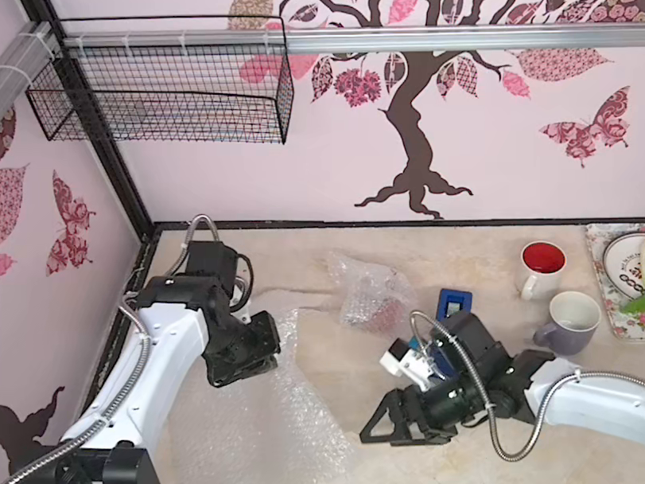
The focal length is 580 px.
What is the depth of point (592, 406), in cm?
57.5
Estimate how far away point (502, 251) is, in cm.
119.1
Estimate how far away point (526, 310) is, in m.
1.103
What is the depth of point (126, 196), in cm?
116.4
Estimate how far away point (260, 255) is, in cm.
118.8
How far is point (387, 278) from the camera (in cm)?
100.0
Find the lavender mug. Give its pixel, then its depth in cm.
(573, 318), 104.7 cm
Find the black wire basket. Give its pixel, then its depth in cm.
(231, 80), 96.6 cm
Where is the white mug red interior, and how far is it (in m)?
(542, 263), 1.075 m
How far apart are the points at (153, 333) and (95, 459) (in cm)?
13.6
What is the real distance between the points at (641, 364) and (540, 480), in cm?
28.6
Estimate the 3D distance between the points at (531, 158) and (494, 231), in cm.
17.0
